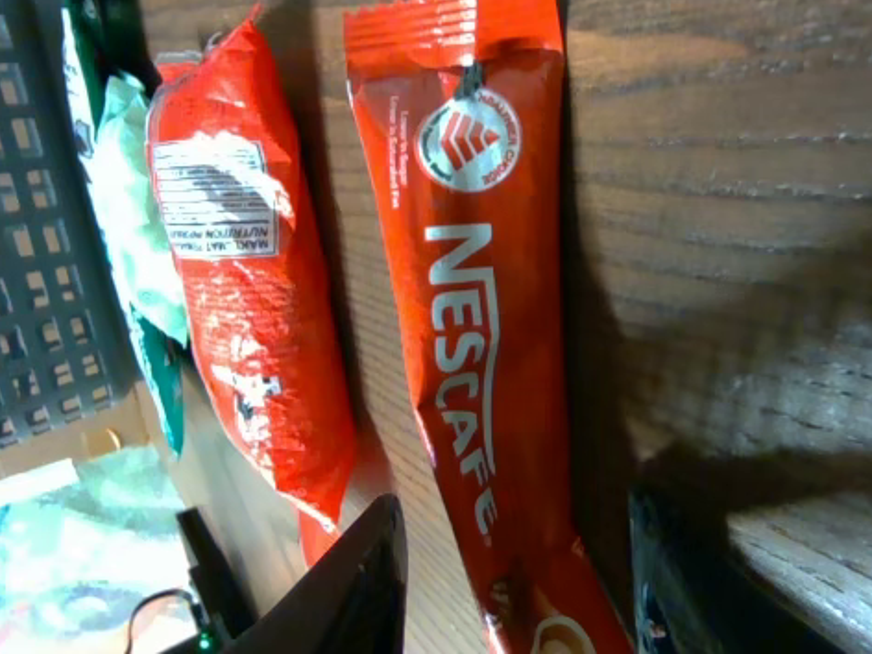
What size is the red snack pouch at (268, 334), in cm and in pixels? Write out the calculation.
Actual size ≈ 12.5 cm
Opposite edges: (201, 64), (314, 518)
Apparent size = √((314 - 201)² + (518 - 64)²) = 468 px
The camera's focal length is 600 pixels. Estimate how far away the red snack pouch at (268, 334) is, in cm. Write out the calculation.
Distance = focal length × actual size / apparent size = 600 × 12.5 / 468 = 16.0 cm
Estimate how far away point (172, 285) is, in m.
0.29
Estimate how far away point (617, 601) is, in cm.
10.6
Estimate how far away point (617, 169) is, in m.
0.08
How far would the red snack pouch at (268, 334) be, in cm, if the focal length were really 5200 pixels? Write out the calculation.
Distance = focal length × actual size / apparent size = 5200 × 12.5 / 468 = 138.9 cm
